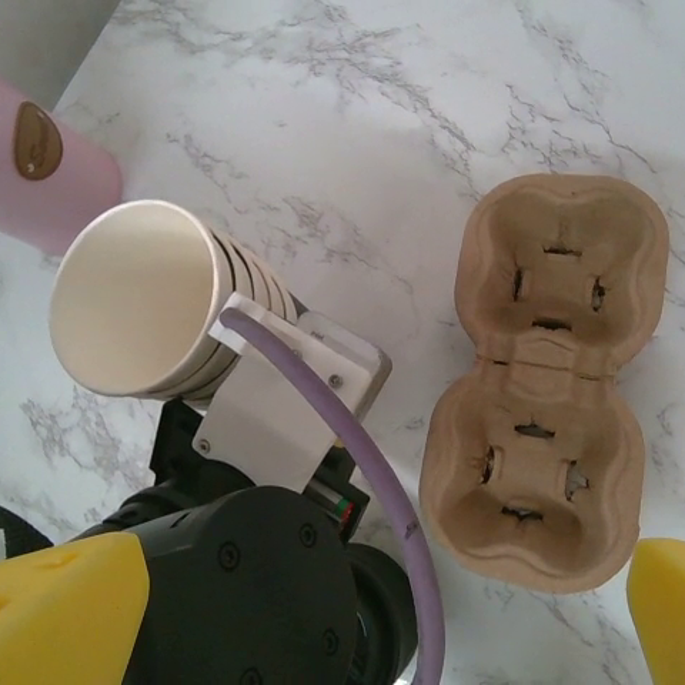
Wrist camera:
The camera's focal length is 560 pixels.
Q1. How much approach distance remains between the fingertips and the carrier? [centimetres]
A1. 18.4 centimeters

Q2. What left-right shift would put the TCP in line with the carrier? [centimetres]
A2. right by 7.8 centimeters

